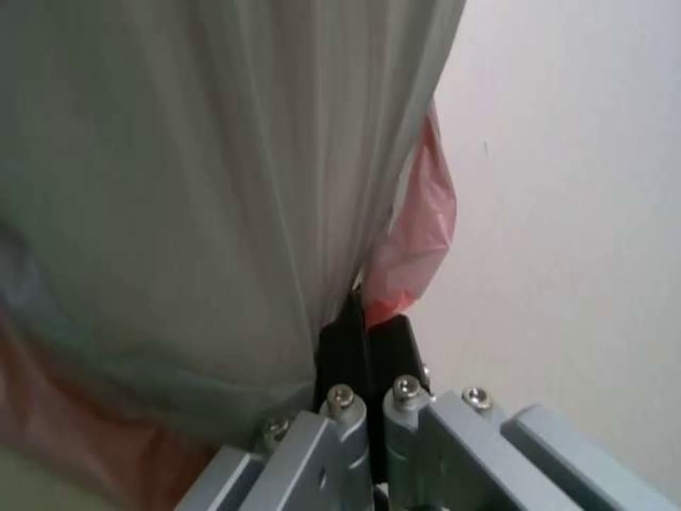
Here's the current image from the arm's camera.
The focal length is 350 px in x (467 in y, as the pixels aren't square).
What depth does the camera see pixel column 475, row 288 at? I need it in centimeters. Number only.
57
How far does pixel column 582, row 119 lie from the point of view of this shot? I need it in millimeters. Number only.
501
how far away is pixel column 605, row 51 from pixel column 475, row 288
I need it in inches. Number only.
12
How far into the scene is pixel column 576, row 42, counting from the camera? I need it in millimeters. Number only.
498
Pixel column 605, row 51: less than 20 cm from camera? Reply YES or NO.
NO
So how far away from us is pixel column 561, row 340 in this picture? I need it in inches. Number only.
21
